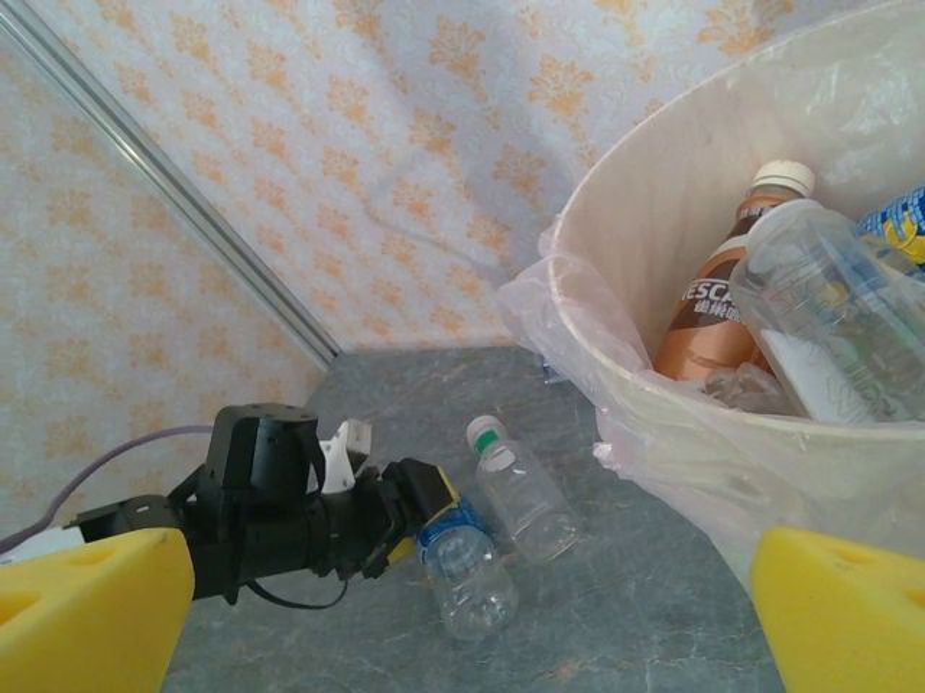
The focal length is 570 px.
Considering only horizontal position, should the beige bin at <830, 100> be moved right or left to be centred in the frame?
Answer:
left
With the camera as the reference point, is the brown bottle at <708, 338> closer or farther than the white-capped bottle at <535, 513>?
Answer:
closer
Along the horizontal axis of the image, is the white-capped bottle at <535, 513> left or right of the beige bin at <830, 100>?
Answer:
left
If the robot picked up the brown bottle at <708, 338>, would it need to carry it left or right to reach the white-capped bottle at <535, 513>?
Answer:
left
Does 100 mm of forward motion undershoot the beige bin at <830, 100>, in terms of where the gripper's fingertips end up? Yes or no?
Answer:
yes
